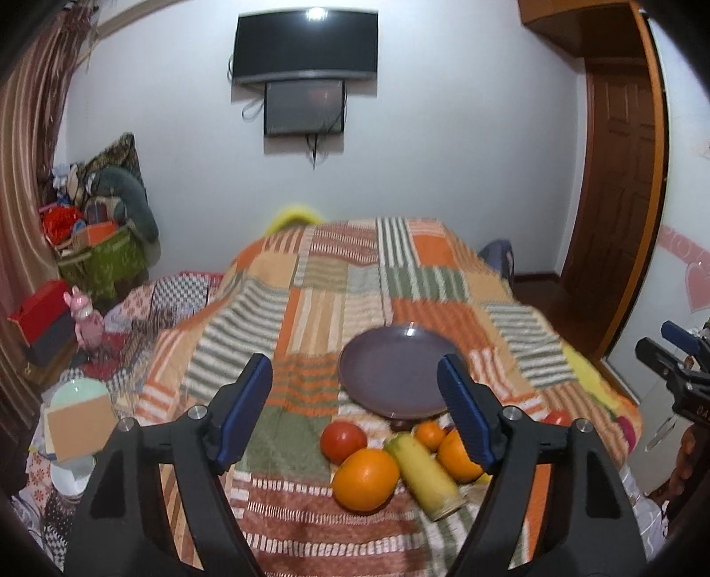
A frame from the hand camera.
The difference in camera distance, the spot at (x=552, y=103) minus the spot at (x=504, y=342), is 3ft.
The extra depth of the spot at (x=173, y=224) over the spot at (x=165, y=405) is 3ft.
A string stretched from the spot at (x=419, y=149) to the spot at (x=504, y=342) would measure 4ft.
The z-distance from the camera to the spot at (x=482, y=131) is 4ft.
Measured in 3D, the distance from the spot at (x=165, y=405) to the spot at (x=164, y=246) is 5ft.
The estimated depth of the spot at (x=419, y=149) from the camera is 4ft.
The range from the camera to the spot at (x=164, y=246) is 4ft.
